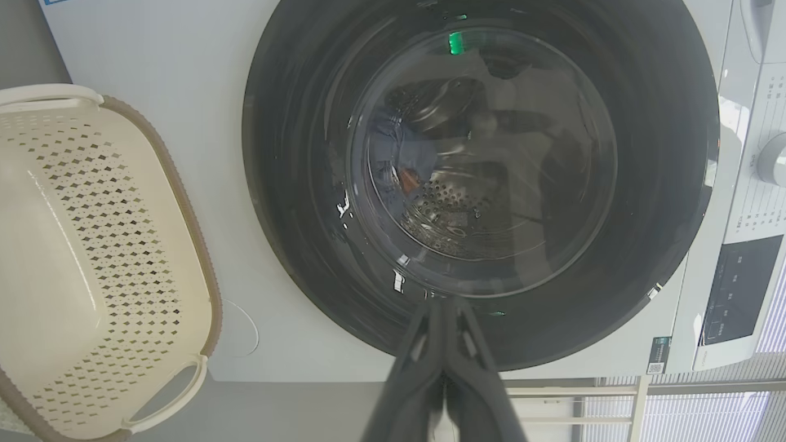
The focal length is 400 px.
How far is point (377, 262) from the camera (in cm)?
44.2
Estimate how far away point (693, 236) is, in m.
0.379
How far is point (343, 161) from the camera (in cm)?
40.8
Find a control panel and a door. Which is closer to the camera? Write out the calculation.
Control panel: at (736, 289), depth ≈ 44.4 cm
Door: at (667, 114), depth ≈ 33.8 cm
Comparison: 33.8 < 44.4
Closer: door
